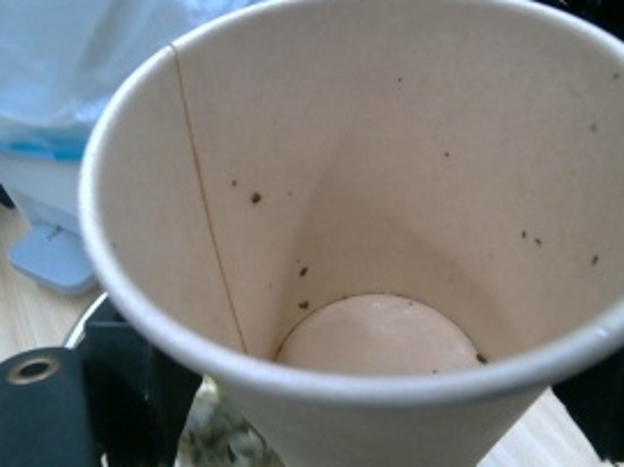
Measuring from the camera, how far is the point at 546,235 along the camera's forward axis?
0.090 metres

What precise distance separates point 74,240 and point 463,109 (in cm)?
33.2

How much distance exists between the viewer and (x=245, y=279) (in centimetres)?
12.5

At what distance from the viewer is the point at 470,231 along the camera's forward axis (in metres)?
0.120

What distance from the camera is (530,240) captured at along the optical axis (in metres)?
0.095

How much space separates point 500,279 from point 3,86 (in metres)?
0.231

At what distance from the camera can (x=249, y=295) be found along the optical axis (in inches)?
5.09

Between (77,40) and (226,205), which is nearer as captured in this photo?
(226,205)

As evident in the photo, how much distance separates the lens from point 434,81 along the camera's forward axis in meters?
0.094

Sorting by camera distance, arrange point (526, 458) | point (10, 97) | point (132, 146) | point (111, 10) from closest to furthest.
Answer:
1. point (132, 146)
2. point (111, 10)
3. point (10, 97)
4. point (526, 458)

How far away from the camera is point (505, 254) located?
10.9cm

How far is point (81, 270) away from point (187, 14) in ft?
0.651

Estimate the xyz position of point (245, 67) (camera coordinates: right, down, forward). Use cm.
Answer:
(-1.2, -3.0, 9.0)

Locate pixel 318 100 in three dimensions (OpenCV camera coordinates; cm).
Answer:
(0.1, -2.7, 10.1)

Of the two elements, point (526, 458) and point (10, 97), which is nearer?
point (10, 97)

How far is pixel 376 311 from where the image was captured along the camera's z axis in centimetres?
16.0

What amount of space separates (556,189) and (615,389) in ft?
0.110
